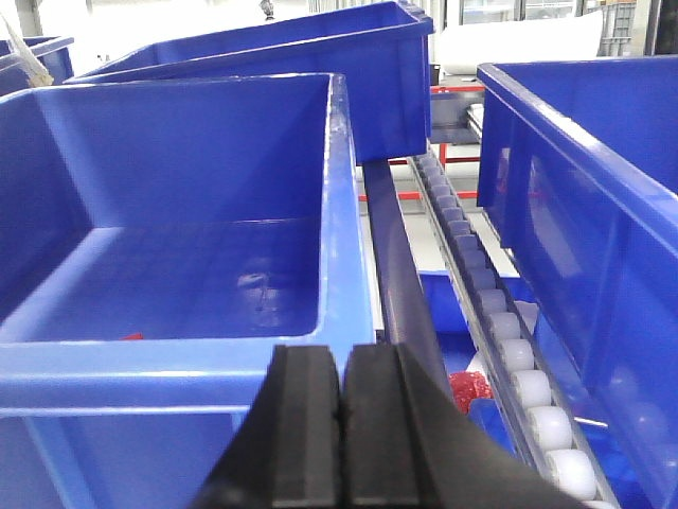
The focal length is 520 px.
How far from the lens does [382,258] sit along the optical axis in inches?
20.29

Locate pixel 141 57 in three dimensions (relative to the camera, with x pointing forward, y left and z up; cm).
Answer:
(87.2, 32.5, 29.6)

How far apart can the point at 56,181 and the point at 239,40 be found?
1.631 ft

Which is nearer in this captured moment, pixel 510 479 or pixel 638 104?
pixel 510 479

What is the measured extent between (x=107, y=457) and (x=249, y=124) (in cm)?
44.9

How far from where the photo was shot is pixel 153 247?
0.59m

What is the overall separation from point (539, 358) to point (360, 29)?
72.7 cm

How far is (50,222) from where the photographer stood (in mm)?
583

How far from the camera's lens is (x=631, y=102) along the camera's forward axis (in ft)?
1.95

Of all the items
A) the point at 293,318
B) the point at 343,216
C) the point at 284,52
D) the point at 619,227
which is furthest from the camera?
the point at 284,52

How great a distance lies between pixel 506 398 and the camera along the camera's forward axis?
41.3cm

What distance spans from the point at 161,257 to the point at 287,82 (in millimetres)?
234

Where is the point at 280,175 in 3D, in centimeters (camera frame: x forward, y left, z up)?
(61.3, 6.8, 7.2)

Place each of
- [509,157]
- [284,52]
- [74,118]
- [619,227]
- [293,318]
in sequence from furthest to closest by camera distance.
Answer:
[284,52] → [74,118] → [509,157] → [293,318] → [619,227]

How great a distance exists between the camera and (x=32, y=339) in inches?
17.53

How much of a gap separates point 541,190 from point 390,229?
6.79 inches

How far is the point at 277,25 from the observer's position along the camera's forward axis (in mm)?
955

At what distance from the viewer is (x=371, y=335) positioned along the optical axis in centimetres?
17.2

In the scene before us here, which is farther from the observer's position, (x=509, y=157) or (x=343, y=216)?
(x=509, y=157)

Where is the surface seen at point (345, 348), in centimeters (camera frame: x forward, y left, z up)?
(16.5, -0.2, -3.5)

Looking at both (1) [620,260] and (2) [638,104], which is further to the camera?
(2) [638,104]

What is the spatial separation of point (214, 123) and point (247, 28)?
1.448 feet

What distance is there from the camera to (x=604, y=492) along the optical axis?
13.18 inches
